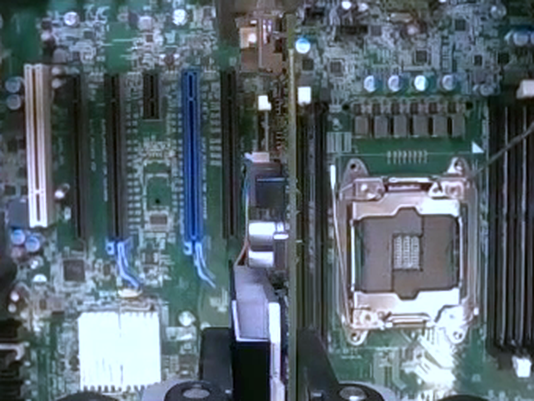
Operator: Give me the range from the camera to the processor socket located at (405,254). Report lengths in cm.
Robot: 34.6
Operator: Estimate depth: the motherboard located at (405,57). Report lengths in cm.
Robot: 33.3
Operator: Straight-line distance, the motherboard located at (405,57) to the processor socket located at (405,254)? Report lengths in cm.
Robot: 10.6
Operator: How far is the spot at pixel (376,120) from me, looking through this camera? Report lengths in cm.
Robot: 33.2
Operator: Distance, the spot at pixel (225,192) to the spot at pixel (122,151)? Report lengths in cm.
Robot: 6.0
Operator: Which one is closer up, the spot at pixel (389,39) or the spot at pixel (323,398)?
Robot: spot at pixel (323,398)
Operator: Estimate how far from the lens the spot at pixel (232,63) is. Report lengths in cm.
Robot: 32.5
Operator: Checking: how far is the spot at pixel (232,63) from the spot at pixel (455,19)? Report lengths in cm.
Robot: 12.1
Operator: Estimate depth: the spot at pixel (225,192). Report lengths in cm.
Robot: 33.1
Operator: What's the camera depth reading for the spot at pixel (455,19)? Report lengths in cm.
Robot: 33.2
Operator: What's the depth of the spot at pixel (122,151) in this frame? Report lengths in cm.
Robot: 32.8
